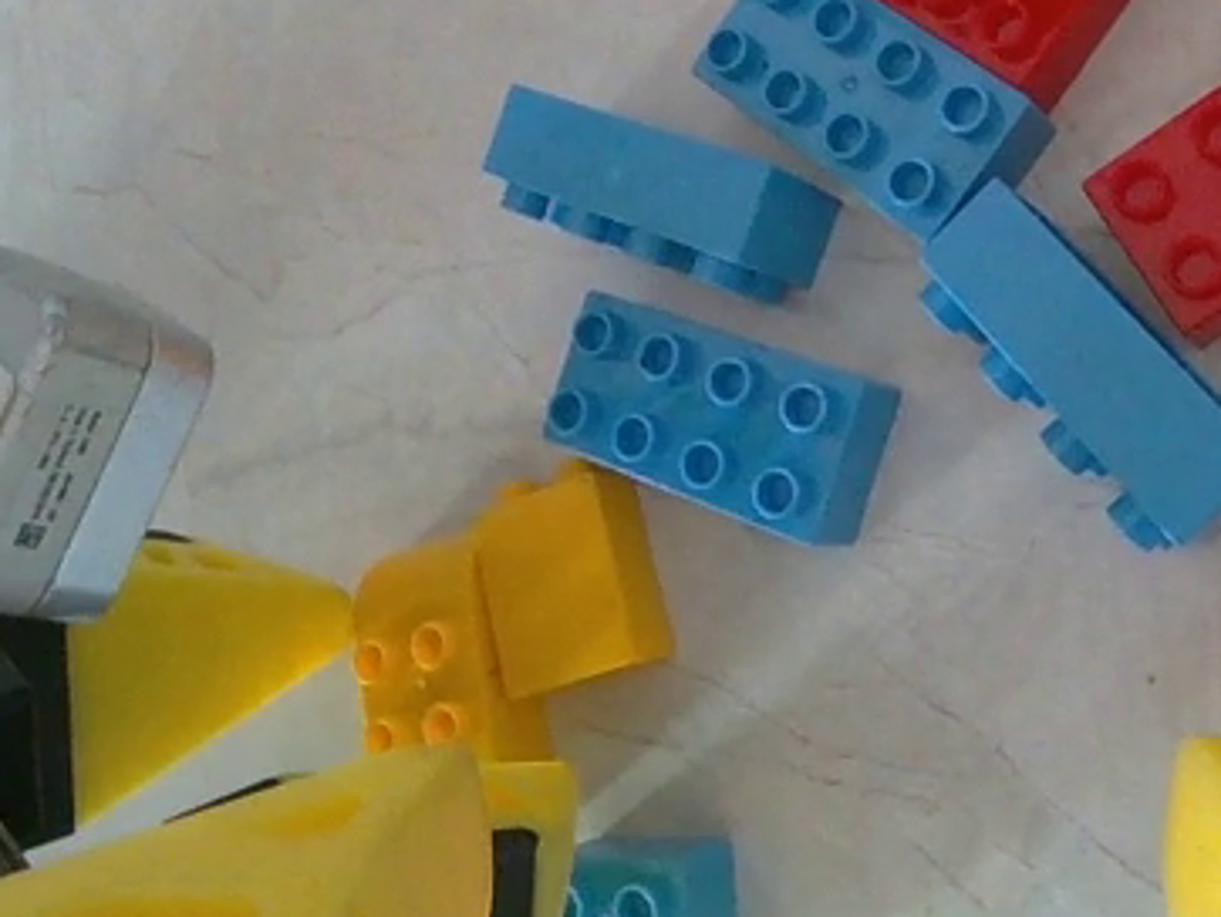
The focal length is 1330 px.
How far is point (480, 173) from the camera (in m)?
0.306
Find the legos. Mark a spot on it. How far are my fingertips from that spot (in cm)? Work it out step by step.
Where the fingertips would meet: at (821, 811), depth ≈ 9.3 cm
Legos: at (723, 409), depth ≈ 24.6 cm
Ahead = object depth − fingertip depth = 24.6 − 9.3 = 15.3 cm
Right of the fingertips ≈ -1.6 cm
Down from the fingertips ≈ -1.7 cm
Distance = √(ahead² + right² + down²) = √(15.3² + (-1.6)² + (-1.7)²) = 15.5 cm
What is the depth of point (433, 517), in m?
0.297
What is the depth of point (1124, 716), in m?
0.227
